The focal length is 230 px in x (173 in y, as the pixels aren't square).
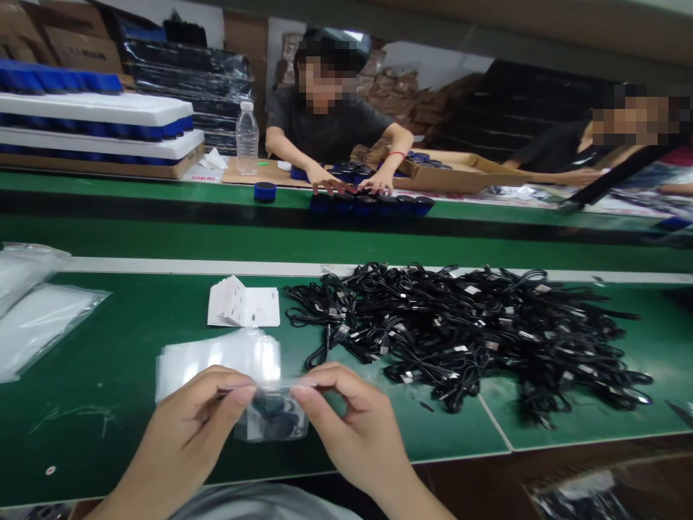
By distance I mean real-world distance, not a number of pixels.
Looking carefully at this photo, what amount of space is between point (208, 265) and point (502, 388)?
0.496m

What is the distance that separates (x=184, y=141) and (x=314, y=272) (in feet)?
2.143

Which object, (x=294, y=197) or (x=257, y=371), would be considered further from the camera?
(x=294, y=197)

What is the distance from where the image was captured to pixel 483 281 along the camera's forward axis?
1.372 ft

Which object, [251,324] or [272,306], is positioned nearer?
[251,324]

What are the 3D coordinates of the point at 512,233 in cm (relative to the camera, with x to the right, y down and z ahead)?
(71.7, -15.5, 122.5)

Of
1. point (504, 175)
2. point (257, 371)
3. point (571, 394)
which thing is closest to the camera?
point (257, 371)

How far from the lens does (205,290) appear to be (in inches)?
12.56

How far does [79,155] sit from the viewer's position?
44.0cm

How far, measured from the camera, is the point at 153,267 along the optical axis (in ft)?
1.063

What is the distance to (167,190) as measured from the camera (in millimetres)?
548

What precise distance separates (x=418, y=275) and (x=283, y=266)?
234 millimetres

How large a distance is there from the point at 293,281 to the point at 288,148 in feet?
1.765

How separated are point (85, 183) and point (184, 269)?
0.532m

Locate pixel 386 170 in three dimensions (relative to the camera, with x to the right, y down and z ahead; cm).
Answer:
(11.2, -36.7, 74.7)

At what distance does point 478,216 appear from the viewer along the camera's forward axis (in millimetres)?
888

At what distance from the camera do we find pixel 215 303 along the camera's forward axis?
272 mm

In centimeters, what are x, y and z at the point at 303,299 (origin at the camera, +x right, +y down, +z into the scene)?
(-7.0, 8.3, 34.9)

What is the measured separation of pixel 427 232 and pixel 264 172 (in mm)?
655

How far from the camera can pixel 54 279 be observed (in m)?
0.249

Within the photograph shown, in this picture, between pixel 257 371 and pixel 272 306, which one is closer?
pixel 257 371

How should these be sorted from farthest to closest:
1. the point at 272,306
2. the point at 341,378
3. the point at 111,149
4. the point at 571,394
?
the point at 111,149 → the point at 571,394 → the point at 272,306 → the point at 341,378

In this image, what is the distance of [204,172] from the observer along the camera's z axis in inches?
25.04
